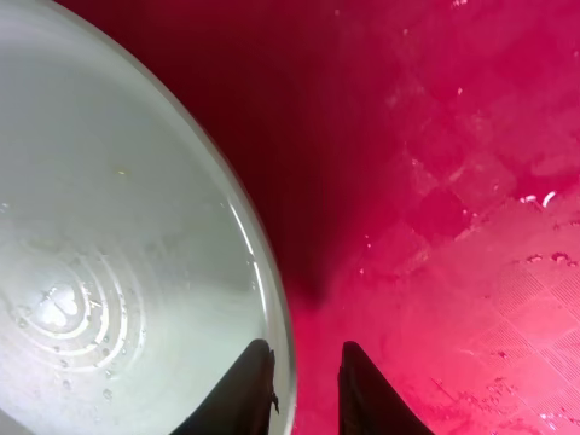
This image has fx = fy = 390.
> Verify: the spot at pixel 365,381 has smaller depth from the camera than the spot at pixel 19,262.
Yes.
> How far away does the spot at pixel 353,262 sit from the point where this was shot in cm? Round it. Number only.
11
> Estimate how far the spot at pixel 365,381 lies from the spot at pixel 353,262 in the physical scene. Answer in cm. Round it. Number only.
4
